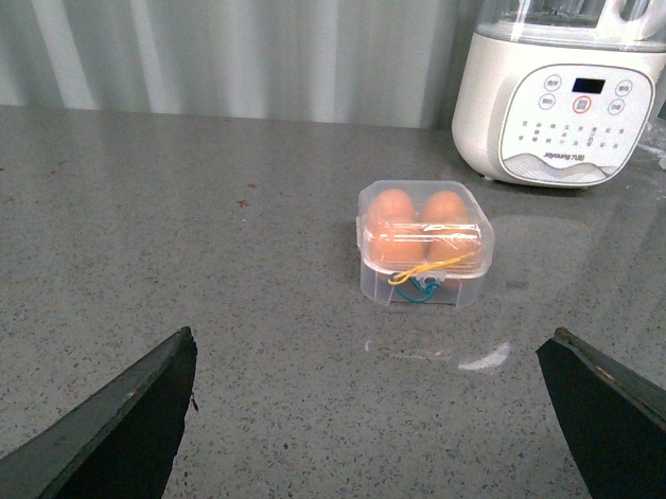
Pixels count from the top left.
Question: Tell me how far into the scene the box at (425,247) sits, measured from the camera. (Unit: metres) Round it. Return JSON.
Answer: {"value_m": 0.31}

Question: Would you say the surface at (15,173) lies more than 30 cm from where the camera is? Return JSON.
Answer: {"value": true}

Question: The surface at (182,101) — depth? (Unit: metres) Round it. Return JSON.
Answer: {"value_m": 0.75}

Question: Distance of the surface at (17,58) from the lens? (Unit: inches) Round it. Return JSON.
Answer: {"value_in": 28}

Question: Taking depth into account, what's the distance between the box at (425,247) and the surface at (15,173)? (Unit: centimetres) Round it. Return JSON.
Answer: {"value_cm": 50}

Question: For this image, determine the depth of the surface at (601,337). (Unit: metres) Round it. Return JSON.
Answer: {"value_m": 0.31}

